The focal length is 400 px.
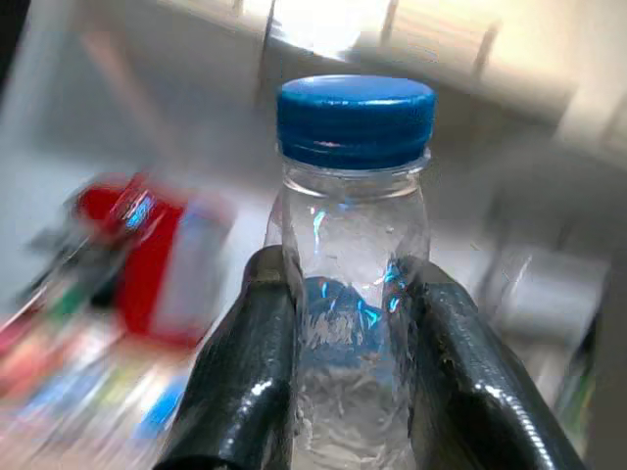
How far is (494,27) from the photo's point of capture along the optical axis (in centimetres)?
67.0

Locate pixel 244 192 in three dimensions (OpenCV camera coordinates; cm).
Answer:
(-14.6, -8.2, 85.2)

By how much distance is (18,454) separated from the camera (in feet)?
0.880

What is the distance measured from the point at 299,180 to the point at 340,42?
1.959 ft

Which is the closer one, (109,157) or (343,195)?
(343,195)

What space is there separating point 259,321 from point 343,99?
41 mm

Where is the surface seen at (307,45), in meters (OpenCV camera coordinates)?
(-0.008, -0.286, 0.609)

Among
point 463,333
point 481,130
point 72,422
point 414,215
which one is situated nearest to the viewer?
point 463,333

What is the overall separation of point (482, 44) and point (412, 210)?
70.3cm

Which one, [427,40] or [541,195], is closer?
[427,40]

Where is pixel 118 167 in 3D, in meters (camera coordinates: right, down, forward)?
(-0.409, -0.132, 0.832)

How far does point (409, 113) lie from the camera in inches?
2.75

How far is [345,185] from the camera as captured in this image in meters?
0.078

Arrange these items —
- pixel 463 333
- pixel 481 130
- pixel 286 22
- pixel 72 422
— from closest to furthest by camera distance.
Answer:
pixel 463 333
pixel 72 422
pixel 286 22
pixel 481 130

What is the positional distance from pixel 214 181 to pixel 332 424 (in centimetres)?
79.6

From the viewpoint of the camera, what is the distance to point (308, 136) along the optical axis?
0.239ft

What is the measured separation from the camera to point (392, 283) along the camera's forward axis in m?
0.083

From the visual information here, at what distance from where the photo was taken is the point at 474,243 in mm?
916

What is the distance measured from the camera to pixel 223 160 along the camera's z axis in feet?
2.789

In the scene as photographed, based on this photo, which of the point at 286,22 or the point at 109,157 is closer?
the point at 286,22

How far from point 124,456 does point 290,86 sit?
1.013 feet

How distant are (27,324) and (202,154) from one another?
0.530 m

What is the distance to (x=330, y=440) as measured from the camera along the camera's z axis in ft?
0.315
